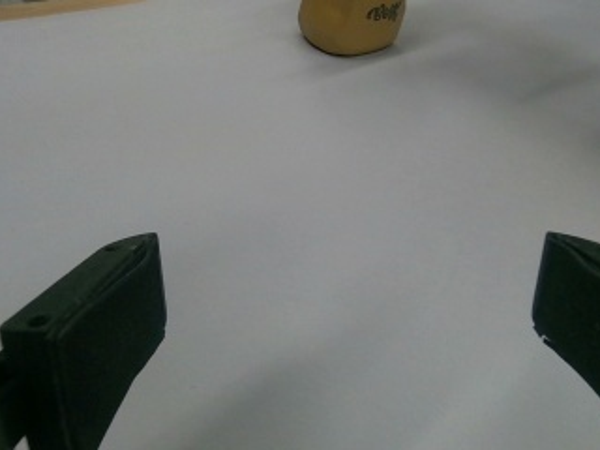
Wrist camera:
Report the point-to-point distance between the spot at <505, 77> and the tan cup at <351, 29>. 12.9 cm.
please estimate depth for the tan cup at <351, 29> 29.8 cm.
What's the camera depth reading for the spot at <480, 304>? 16.7 cm.
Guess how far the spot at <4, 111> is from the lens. 23.0 cm.
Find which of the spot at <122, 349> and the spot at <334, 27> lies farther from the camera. The spot at <334, 27>.
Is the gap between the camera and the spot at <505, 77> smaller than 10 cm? Nope.
